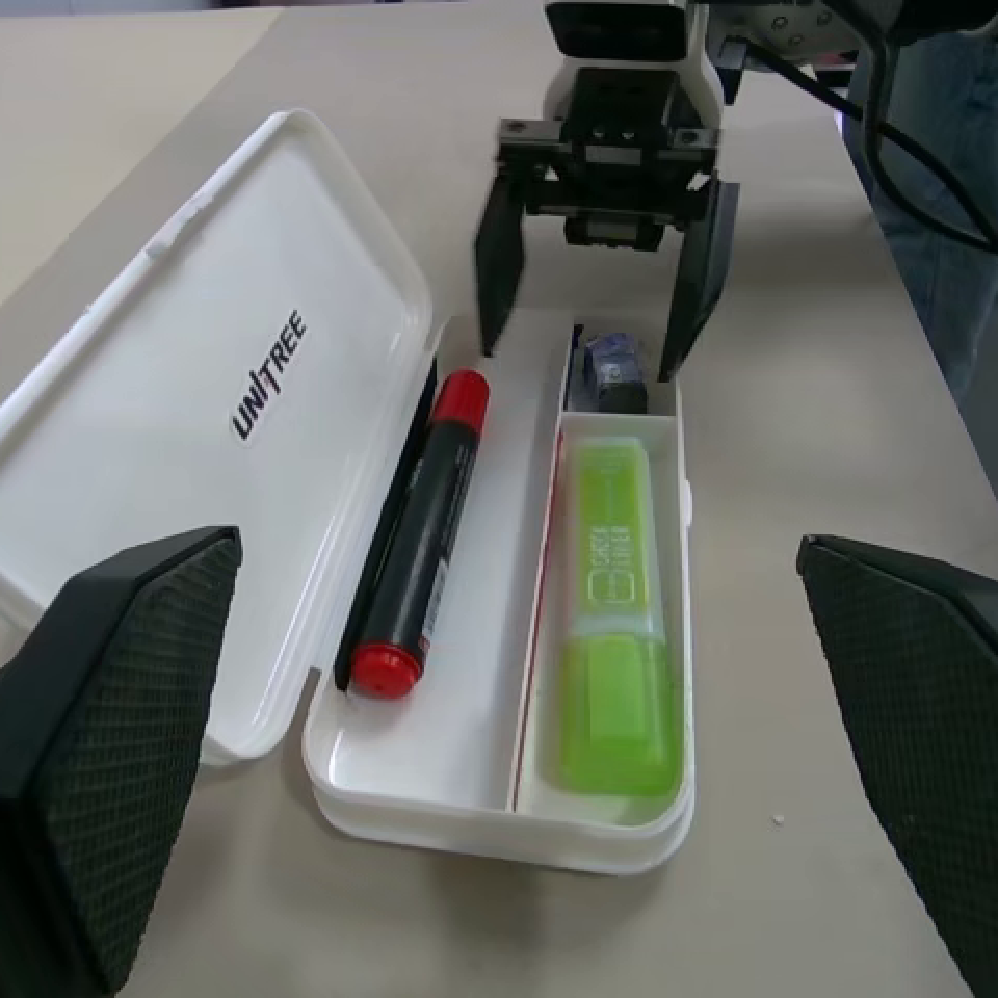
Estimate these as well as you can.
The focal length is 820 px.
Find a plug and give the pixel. can't see any plug
Give the pixel coordinates of the thick pale green translucent marker. (x=612, y=626)
Does the photo show a slim red marker? yep
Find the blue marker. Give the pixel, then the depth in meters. no blue marker in this image
